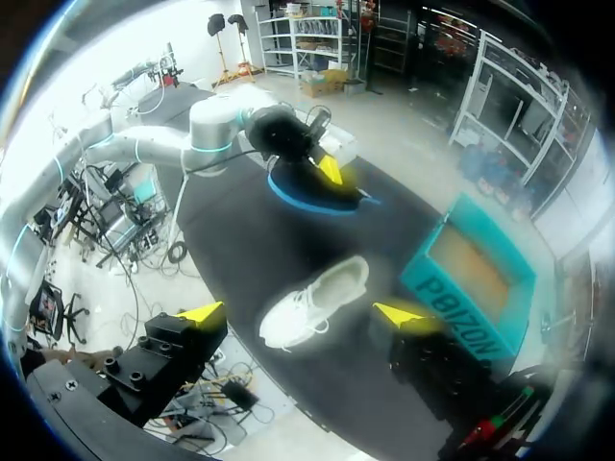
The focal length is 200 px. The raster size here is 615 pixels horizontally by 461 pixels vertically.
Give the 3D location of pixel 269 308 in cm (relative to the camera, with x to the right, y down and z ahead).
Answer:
(-7.9, 18.9, 47.6)

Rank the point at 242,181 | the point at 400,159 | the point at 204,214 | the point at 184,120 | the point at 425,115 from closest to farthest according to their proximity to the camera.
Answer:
the point at 204,214 → the point at 242,181 → the point at 184,120 → the point at 400,159 → the point at 425,115

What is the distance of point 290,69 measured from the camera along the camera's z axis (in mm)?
3491

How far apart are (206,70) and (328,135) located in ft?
14.440

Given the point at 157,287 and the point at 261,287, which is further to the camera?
the point at 157,287

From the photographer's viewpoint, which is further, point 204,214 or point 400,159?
point 400,159

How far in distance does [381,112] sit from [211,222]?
288.7 centimetres

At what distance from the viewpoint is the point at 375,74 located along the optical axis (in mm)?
3496

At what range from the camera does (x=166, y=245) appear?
148.7 cm

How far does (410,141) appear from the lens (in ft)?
6.714

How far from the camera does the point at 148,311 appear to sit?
1183 millimetres

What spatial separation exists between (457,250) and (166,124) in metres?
1.905

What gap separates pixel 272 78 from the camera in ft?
11.698

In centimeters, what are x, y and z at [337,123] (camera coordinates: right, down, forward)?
(45.8, -137.7, 226.7)

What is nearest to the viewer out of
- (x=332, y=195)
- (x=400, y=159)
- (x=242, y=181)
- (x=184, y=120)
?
(x=332, y=195)

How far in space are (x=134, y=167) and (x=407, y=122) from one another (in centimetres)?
415.3

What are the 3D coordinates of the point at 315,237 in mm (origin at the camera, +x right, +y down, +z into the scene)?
(40, 14, 570)

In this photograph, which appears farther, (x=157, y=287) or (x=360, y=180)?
(x=157, y=287)

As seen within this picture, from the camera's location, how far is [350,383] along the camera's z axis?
1.200ft

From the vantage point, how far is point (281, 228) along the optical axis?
1.948ft

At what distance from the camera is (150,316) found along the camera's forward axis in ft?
3.814

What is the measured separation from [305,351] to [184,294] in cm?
122.1

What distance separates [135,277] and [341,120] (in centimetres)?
288.9
